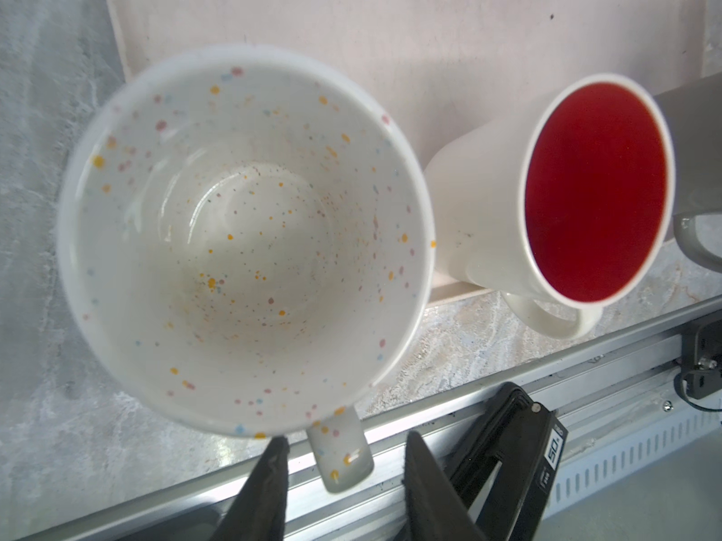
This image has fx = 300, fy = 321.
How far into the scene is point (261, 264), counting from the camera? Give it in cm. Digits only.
16
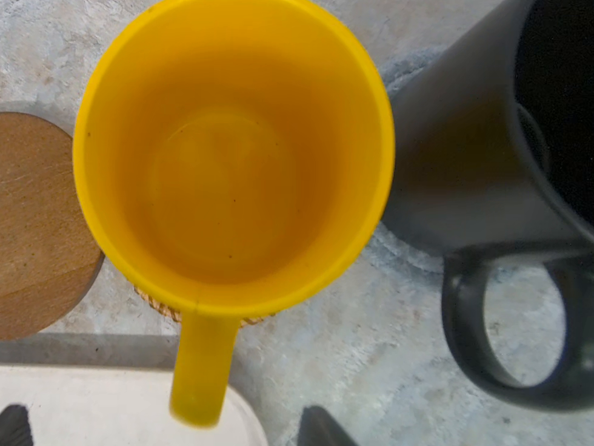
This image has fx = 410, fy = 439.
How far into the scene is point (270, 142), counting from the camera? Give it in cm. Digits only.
19
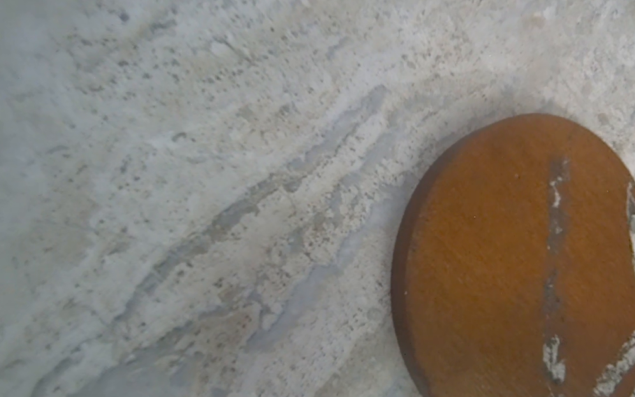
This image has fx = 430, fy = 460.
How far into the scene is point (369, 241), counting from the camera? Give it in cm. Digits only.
13
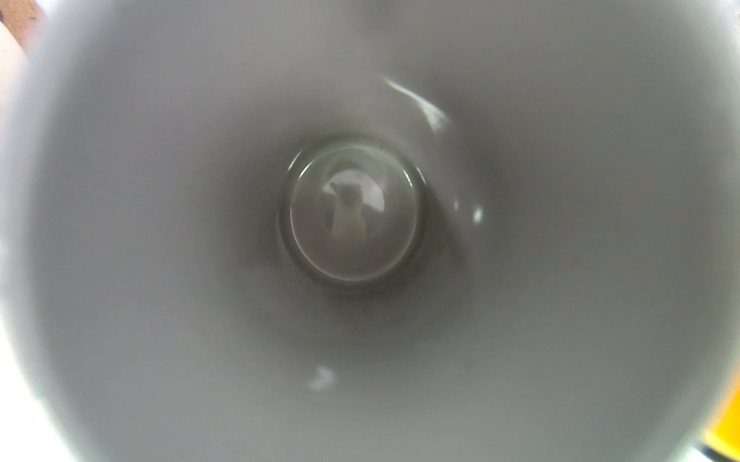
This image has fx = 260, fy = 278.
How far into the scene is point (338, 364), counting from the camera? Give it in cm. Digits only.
9
